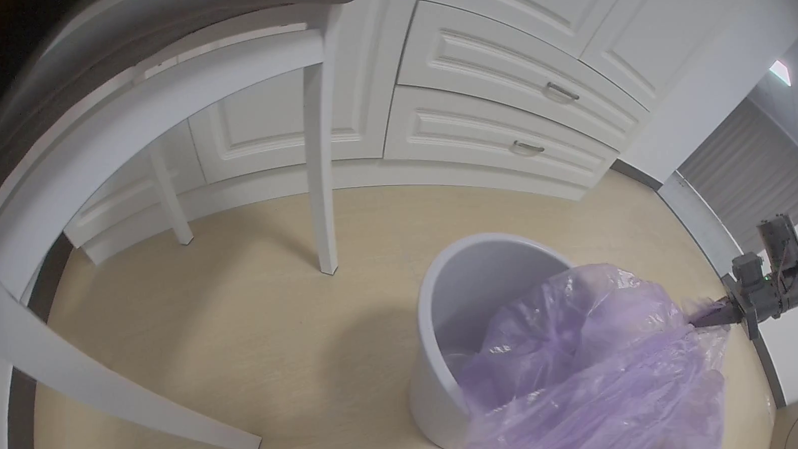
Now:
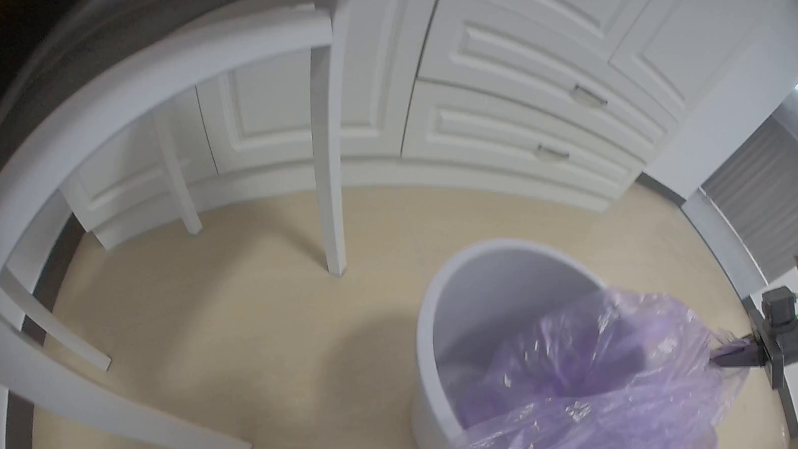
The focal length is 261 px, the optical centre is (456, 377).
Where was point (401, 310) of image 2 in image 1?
[392, 303]
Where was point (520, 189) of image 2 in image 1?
[498, 183]
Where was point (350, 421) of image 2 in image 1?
[353, 409]
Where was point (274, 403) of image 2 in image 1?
[279, 398]
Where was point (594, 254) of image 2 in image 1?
[572, 242]
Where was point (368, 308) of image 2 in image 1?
[362, 304]
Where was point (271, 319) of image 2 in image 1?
[270, 319]
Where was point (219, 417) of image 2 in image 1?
[227, 415]
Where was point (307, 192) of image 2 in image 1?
[295, 196]
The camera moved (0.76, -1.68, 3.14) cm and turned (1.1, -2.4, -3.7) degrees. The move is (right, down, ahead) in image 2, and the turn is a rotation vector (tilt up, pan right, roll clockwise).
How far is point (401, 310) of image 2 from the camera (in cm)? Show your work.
In image 1: (392, 303)
Lens distortion: small
Corrected for the turn = (392, 303) rotated by (-1.1, 2.4, 3.7) degrees = (408, 305)
Parallax in x = 408 - 401 = 7 px, too small to triangulate
Depth by eye: about 43.6 cm
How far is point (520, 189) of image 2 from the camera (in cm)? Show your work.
In image 1: (498, 183)
Lens distortion: too large to triangulate
Depth by eye: about 66.1 cm
